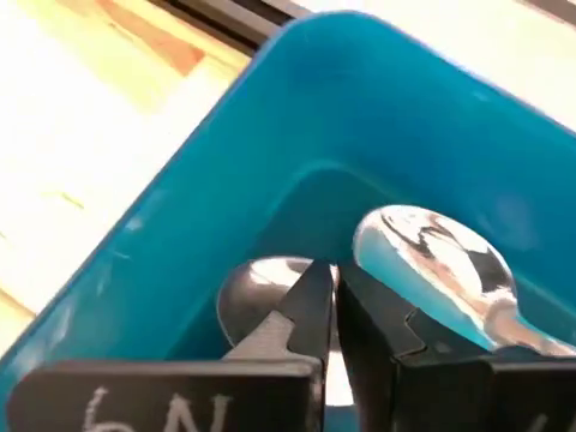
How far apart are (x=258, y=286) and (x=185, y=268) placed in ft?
0.08

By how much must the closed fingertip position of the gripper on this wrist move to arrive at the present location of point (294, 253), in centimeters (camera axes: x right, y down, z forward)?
(-1.2, -0.4, 3.6)

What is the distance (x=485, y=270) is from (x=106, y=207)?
14.3cm

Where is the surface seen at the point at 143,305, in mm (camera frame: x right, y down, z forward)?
(-41, 25, 113)

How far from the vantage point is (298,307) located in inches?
2.96

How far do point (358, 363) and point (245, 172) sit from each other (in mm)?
68

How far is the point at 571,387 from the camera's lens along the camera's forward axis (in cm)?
3.5

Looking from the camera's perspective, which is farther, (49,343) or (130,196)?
(130,196)

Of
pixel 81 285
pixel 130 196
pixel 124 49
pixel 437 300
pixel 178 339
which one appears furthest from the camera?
pixel 124 49

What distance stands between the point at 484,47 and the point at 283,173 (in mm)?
112

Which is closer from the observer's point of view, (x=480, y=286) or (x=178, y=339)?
(x=480, y=286)

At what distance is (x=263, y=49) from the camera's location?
0.10 meters

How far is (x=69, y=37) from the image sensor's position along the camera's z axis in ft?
0.61

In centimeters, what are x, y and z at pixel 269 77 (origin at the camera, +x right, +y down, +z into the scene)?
(-0.5, -3.7, 10.3)

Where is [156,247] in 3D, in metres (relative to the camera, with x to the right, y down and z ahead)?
(-0.034, 0.008, 0.103)

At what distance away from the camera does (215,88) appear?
6.83 inches

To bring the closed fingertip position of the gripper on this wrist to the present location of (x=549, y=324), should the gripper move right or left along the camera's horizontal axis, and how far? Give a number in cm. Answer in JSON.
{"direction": "right", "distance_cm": 7.7}

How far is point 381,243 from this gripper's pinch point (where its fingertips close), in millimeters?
20

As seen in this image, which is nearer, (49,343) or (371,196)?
(49,343)

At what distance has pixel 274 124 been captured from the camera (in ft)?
0.40

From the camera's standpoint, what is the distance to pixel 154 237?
0.10 metres

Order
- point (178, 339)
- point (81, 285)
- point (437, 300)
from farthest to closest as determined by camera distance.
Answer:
1. point (178, 339)
2. point (437, 300)
3. point (81, 285)

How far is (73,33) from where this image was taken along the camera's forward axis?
0.609ft

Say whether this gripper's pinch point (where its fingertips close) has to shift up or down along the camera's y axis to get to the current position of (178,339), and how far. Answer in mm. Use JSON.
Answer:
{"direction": "down", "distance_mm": 26}

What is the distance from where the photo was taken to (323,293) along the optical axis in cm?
8.2

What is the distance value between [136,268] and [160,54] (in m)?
0.12
